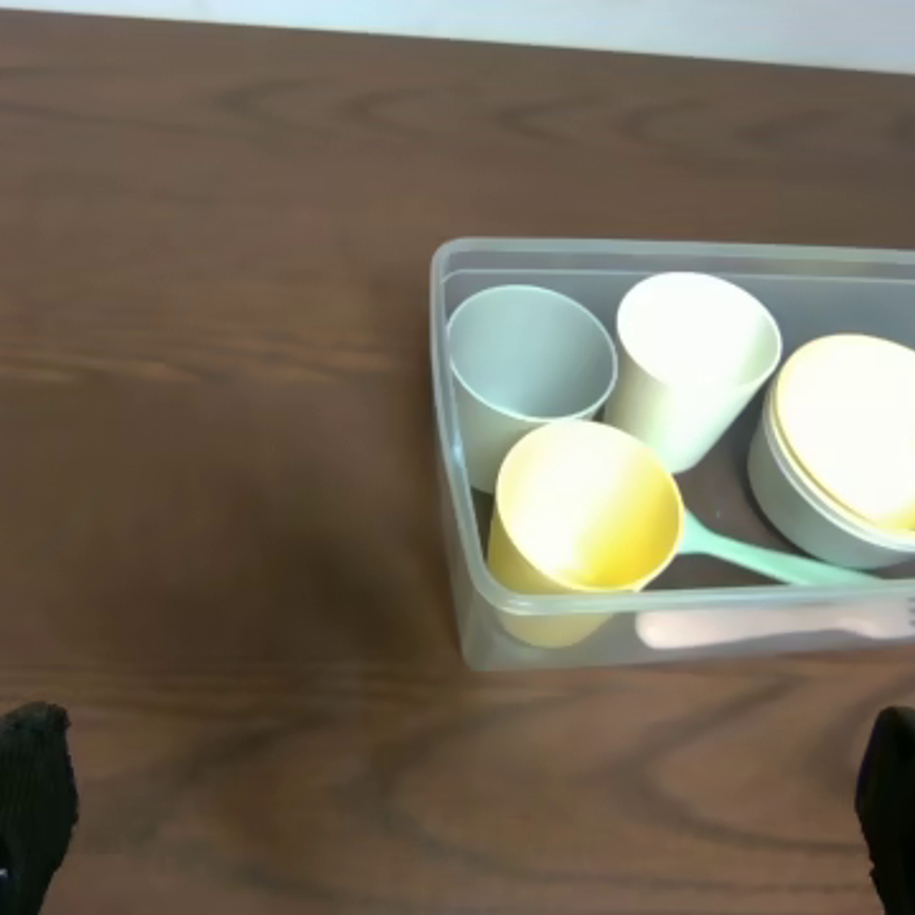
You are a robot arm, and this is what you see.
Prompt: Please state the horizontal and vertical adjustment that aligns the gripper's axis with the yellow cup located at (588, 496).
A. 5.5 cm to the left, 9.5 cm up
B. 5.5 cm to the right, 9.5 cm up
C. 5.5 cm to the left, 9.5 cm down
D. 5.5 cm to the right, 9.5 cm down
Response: D

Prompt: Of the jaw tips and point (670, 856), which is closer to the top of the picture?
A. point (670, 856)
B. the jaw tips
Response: B

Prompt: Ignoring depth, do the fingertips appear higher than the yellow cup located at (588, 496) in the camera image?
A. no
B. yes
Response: A

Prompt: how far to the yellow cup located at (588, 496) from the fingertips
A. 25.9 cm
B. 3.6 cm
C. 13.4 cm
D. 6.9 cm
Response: A

